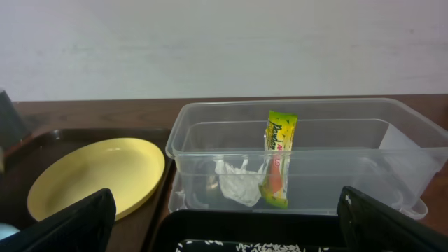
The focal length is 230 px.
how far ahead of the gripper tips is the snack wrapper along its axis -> 21.9 cm
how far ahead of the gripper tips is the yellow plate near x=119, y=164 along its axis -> 24.7 cm
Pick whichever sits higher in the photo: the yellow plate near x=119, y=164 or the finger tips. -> the yellow plate near x=119, y=164
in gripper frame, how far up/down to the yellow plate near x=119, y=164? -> down: 14.8 cm
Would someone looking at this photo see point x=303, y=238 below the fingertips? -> yes
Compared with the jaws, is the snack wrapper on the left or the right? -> right
